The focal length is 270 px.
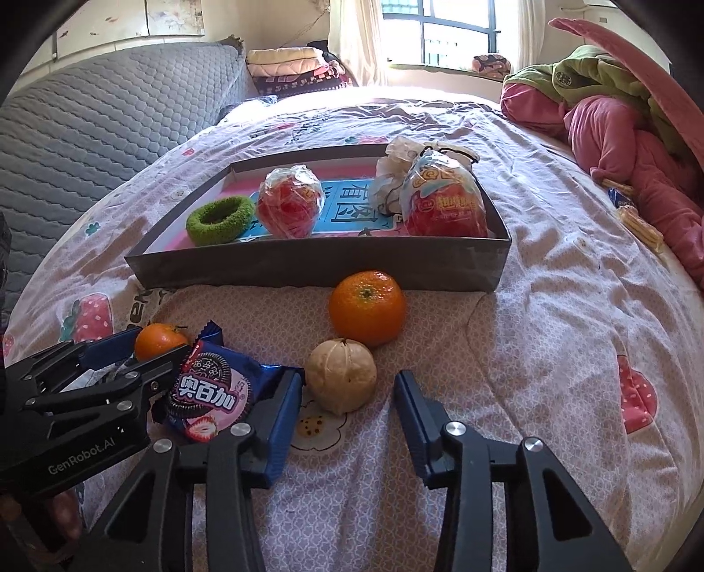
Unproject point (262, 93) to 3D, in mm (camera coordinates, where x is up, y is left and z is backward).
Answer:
(1473, 595, -1343)

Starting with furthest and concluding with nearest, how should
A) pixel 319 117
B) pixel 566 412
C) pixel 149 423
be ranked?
pixel 319 117 → pixel 149 423 → pixel 566 412

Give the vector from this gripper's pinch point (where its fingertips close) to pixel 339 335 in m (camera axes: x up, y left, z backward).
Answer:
(0.021, 0.006, -0.017)

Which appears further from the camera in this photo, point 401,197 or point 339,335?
point 401,197

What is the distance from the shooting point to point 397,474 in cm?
9.6

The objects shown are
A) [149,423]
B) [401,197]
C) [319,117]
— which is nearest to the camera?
[149,423]

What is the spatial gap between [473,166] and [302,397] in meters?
0.349

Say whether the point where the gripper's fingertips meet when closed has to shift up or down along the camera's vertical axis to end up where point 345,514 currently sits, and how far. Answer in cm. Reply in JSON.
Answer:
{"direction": "down", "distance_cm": 4.7}

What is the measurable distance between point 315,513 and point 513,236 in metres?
0.229

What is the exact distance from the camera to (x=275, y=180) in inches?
6.69

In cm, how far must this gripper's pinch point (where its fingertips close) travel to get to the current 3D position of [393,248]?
7.3

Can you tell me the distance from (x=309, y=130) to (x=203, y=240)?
0.412 metres

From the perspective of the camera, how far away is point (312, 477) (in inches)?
3.92

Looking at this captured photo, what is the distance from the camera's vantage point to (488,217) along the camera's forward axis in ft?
0.528

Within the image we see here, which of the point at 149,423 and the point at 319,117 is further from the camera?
the point at 319,117

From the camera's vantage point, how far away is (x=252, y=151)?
417 mm

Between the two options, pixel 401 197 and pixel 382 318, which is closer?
pixel 382 318

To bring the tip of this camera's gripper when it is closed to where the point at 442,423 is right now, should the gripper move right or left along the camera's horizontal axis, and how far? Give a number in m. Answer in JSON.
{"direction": "right", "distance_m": 0.030}

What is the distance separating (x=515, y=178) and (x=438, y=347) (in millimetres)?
270

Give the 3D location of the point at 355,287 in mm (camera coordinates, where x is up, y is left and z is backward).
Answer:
(10, -3, -130)

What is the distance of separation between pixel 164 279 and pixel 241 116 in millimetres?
849

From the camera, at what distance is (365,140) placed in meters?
0.404

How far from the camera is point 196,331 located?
0.153m

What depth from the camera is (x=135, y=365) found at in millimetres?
100

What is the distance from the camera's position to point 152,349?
0.123m

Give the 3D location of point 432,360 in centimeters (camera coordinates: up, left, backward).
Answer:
(-2.6, -4.1, -12.8)

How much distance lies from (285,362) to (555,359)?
0.147 meters
